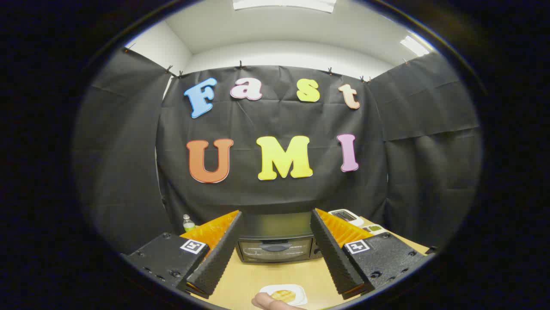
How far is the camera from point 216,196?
2.470 feet

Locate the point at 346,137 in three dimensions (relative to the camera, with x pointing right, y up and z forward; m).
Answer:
(0.488, 0.161, 0.905)

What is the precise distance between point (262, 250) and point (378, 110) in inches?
56.51

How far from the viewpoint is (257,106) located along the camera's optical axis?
849mm

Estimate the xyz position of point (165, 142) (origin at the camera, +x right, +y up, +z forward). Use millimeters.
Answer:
(-772, 112, 698)

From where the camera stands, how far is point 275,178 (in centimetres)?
82.0

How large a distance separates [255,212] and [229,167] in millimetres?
351

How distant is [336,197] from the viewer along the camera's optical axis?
0.850m

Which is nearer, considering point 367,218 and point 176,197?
point 176,197

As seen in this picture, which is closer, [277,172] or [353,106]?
[277,172]

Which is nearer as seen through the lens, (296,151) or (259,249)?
(259,249)

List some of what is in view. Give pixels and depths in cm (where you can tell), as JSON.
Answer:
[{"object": "wooden table", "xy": [275, 276]}, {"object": "dark toaster oven", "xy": [275, 243], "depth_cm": 37.2}, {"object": "small white plate", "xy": [300, 296]}, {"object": "small green-capped bottle", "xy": [187, 223], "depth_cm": 46.2}, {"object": "small pale box", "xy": [373, 228], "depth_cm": 50.6}]

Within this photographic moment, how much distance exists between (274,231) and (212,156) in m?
0.612

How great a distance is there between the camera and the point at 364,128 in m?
0.939

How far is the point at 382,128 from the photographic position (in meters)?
0.950

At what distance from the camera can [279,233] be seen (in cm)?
42.6

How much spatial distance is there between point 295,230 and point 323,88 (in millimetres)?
1105

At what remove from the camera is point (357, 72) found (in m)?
1.012
